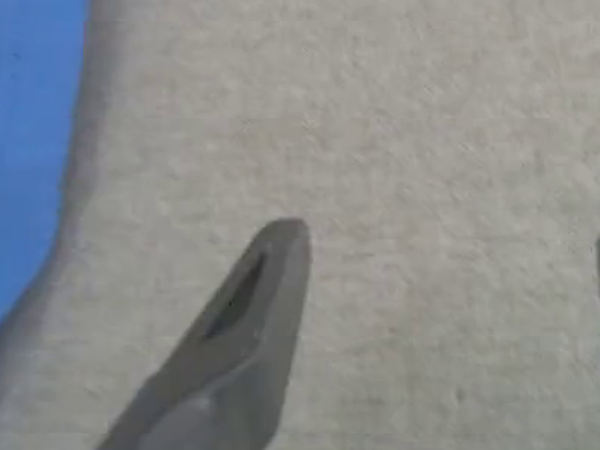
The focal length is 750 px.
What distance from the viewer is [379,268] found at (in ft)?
0.466

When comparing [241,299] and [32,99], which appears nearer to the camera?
[241,299]

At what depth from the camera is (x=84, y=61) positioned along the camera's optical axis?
0.644 ft

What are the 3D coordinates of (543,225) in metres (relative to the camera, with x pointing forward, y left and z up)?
(0.133, -0.045, 0.000)

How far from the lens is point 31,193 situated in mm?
170

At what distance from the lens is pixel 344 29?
0.171 metres

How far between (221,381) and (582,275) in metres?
0.072

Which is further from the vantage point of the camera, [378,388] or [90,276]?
[90,276]

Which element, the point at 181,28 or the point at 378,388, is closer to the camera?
the point at 378,388

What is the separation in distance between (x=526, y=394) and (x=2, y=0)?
15.0 centimetres

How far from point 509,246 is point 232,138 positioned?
0.219 feet

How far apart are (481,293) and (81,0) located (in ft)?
0.388

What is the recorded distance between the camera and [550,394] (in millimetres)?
122

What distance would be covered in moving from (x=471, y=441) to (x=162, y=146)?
0.309ft

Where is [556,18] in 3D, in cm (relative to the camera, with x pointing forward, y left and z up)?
(15.1, -5.4, 4.4)

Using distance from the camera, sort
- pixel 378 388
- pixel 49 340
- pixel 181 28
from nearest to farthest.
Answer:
pixel 378 388 < pixel 49 340 < pixel 181 28

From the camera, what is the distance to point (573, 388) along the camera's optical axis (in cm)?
12.1

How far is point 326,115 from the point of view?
0.531ft

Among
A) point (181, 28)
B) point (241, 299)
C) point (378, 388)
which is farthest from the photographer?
point (181, 28)

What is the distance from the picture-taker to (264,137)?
0.165 meters

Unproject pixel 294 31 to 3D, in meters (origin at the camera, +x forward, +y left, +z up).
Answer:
(0.176, 0.001, 0.045)

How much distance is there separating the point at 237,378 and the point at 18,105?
0.380 ft

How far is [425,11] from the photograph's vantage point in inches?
6.49
